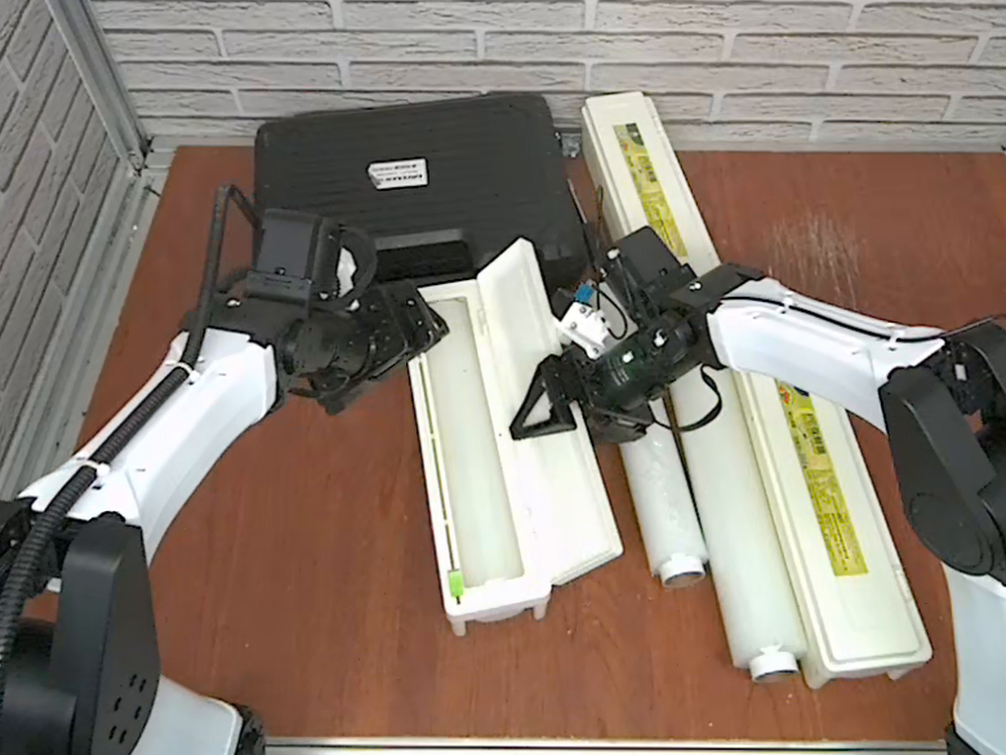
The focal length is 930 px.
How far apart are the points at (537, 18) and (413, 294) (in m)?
0.458
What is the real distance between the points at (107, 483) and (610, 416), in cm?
46.3
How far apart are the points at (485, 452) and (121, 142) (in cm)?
69.7
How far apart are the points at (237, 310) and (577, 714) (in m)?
0.463
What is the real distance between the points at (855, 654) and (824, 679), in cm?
5.0
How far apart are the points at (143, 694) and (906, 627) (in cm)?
59.5
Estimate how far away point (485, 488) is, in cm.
86.8
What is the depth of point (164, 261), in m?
1.116
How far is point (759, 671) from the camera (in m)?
0.790
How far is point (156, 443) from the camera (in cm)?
51.5
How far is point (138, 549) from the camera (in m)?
0.444
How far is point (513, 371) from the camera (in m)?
0.924
